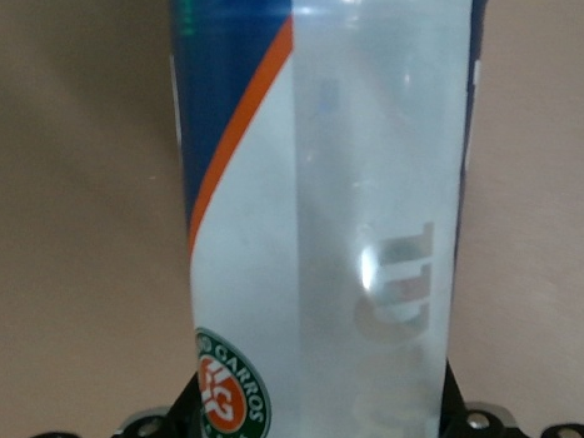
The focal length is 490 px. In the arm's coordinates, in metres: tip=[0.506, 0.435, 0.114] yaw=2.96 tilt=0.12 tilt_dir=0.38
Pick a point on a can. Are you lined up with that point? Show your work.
Can: at (330, 195)
Going straight down, the gripper lands at: (357, 266)
Error right in the picture: about 0.011 m (as if seen from straight overhead; perspective puts the point's pixel left of the landing spot)
Error up in the picture: about 0.071 m
Picture right, in the arm's axes = (cos(yaw), sin(yaw)) = (cos(2.96), sin(2.96)) = (-0.984, 0.181)
Picture up, in the arm's axes = (-sin(yaw), cos(yaw)) = (-0.181, -0.984)
Move = error right * picture right + error up * picture up = 0.011 * (-0.984, 0.181) + 0.071 * (-0.181, -0.984) = (-0.024, -0.068) m
New position = tip + move = (0.506, 0.435) + (-0.024, -0.068) = (0.482, 0.367) m
Distance to move = sqrt((-0.024)^2 + (-0.068)^2) = 0.072 m
Lined up (within 0.02 m)? 0.072 >= 0.02, so no
